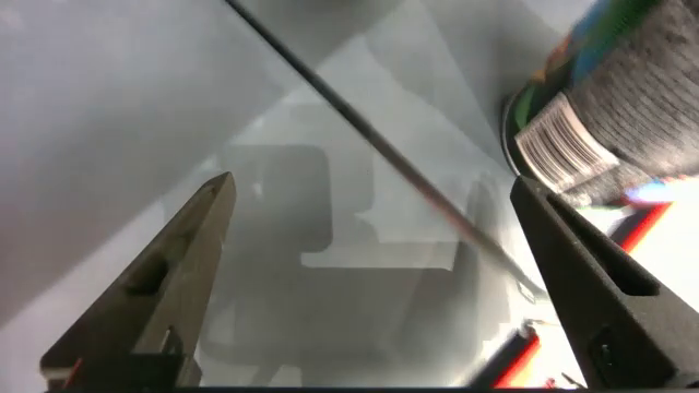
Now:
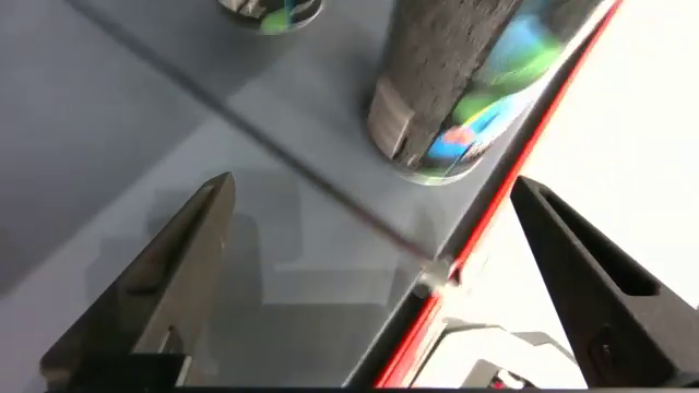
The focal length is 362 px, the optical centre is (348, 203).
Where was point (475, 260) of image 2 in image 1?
hidden
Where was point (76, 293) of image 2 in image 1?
hidden
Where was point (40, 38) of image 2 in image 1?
out of view
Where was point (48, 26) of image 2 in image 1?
out of view
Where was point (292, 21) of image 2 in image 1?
out of view
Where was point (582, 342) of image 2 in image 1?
on the gripper
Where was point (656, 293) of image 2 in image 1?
on the gripper
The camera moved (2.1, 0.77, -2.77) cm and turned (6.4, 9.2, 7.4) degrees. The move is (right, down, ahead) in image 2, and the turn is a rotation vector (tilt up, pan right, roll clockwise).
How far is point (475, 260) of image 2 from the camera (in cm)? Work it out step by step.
In image 1: hidden, so can't triangulate
Depth by eye ≈ 18.4 cm
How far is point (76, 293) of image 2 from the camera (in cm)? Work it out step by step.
In image 1: hidden, so can't triangulate
Depth by eye ≈ 15.3 cm
